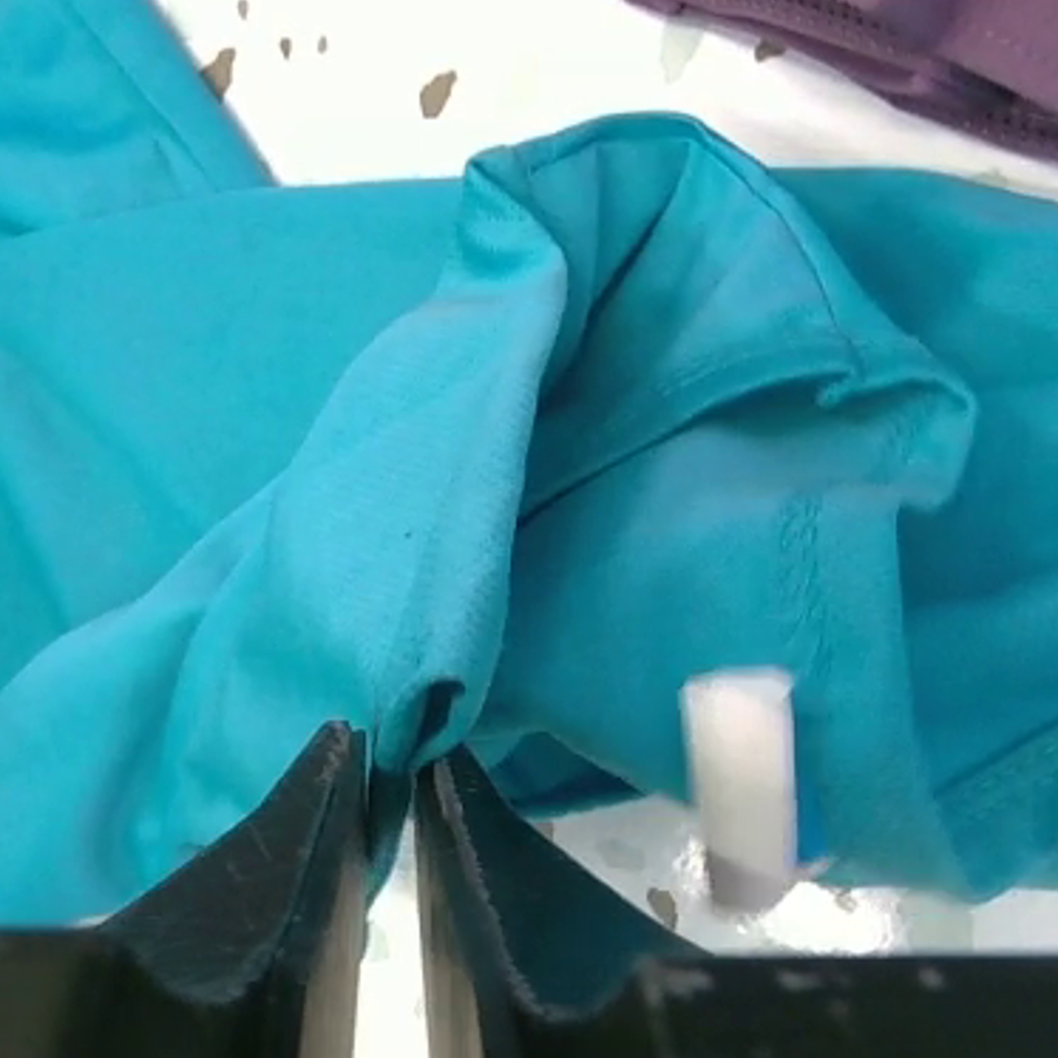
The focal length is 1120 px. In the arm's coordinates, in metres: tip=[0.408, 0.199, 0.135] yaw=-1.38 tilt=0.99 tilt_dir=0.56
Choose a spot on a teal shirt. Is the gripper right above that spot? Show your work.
Teal shirt: pixel (112, 460)
Where the gripper would land: (386, 747)
Gap right in the image ≈ -0.149 m
Gap up in the image ≈ 0.065 m
Image right, in the arm's axes = (cos(yaw), sin(yaw)) = (cos(-1.38), sin(-1.38)) = (0.190, -0.982)
Image up, in the arm's axes = (-sin(yaw), cos(yaw)) = (0.982, 0.190)
Move = gap right × image right + gap up × image up = -0.149 × (0.190, -0.982) + 0.065 × (0.982, 0.190) = (0.036, 0.159) m
Goal = tip + move = (0.408, 0.199) + (0.036, 0.159) = (0.444, 0.358) m
Distance to move = √(0.036² + 0.159²) = 0.163 m
Lined up (within 0.02 m)? 0.163 ≥ 0.02, so no
